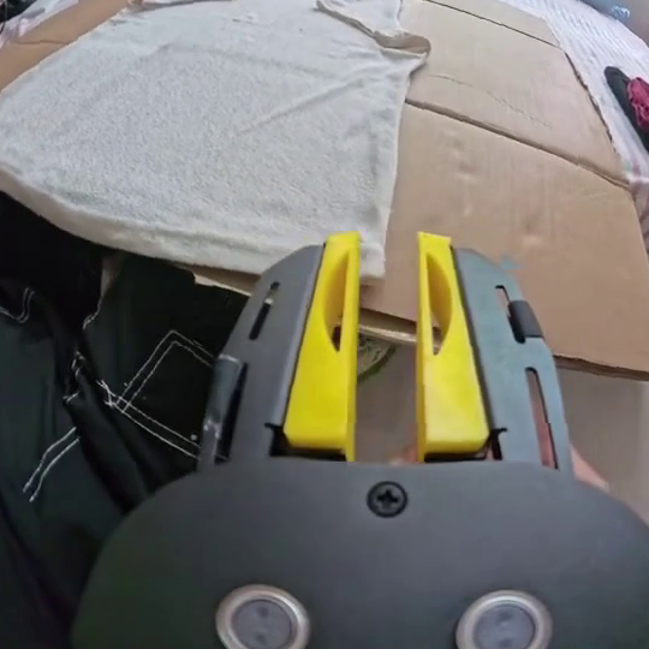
point (186, 47) vs point (150, 302) nearer - point (150, 302)
depth at point (196, 400) - 14.3 inches
distance from camera to point (380, 213) - 13.9 inches
point (537, 289) camera range - 13.4 inches
point (408, 87) z distance from camera - 17.7 inches
